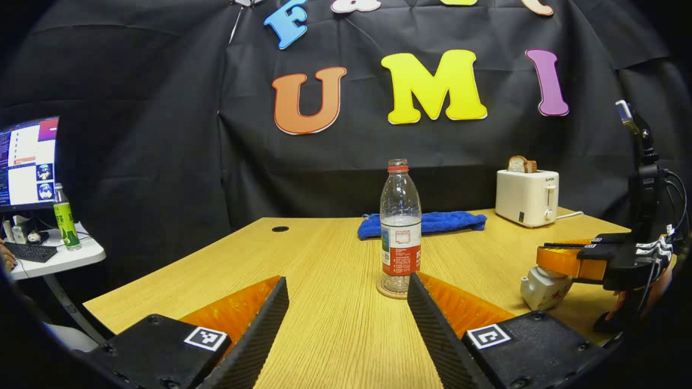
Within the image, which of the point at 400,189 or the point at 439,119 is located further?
the point at 439,119

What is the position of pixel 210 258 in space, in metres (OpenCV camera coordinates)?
(-0.298, 0.165, 0.456)

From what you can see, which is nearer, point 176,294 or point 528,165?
point 176,294

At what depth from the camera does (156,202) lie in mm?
648

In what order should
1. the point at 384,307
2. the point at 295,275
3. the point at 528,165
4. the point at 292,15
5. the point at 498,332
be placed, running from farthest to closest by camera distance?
the point at 292,15, the point at 528,165, the point at 295,275, the point at 384,307, the point at 498,332

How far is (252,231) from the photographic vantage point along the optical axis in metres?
0.667

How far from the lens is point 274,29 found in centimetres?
81.8

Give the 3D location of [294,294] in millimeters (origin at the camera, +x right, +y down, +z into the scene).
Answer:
(-78, 173, 331)

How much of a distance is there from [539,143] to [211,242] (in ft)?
4.187

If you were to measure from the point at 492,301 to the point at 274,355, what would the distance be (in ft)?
0.918

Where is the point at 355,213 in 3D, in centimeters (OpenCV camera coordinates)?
(3.1, 7.1, 79.3)

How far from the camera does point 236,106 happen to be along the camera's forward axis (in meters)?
0.837

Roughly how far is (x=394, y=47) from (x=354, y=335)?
0.892 m

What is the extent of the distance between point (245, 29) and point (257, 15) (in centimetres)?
13.4

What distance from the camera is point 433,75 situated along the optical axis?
66.6 centimetres

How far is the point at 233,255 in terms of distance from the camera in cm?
48.1

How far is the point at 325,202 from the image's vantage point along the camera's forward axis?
806 mm

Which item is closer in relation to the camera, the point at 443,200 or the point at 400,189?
the point at 400,189

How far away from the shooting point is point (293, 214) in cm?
85.1

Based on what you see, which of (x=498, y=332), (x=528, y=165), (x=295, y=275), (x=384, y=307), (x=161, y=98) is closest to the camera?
(x=498, y=332)

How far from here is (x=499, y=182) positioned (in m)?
0.603

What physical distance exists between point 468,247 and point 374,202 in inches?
14.74

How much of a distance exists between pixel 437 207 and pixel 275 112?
26.77 inches
